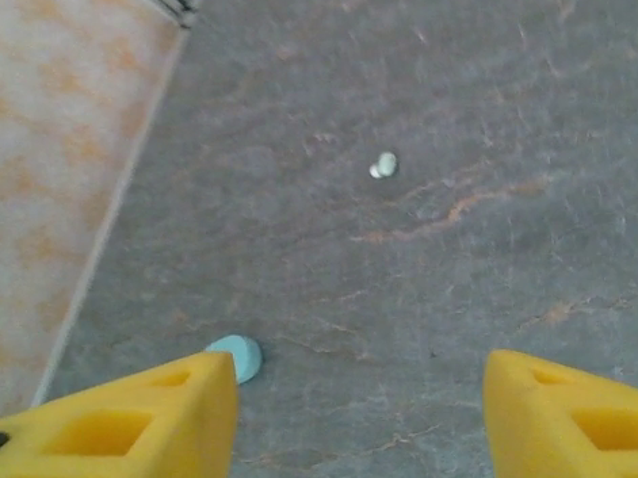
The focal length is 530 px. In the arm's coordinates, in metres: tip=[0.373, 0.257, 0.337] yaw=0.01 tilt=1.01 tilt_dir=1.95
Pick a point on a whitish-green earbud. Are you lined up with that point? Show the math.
Whitish-green earbud: pixel (384, 165)
Spot straight below the gripper: (604, 415)
Error right in the image ≈ -0.145 m
Error up in the image ≈ 0.211 m
Image right, in the arm's axes = (cos(yaw), sin(yaw)) = (cos(0.01), sin(0.01)) = (1.000, 0.010)
Image up, in the arm's axes = (-sin(yaw), cos(yaw)) = (-0.010, 1.000)
Move = error right × image right + error up × image up = -0.145 × (1.000, 0.010) + 0.211 × (-0.010, 1.000) = (-0.147, 0.210) m
Goal = tip + move = (0.373, 0.257) + (-0.147, 0.210) = (0.226, 0.467) m
Distance to move = √((-0.147)² + 0.210²) = 0.256 m
Lined up (within 0.02 m)? 0.256 ≥ 0.02, so no
